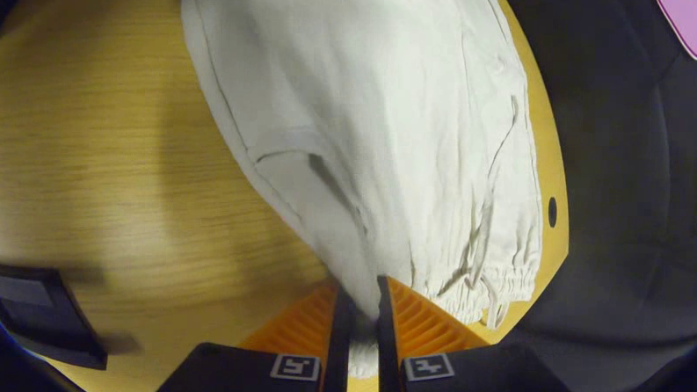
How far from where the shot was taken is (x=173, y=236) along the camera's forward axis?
99 mm

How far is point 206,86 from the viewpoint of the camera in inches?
4.02

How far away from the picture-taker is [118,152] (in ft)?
0.27

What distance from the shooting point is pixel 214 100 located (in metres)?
0.10

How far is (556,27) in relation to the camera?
301mm

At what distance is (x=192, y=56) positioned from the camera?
0.316ft

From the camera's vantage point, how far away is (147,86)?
0.09m

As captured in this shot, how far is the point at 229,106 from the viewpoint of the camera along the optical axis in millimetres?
107
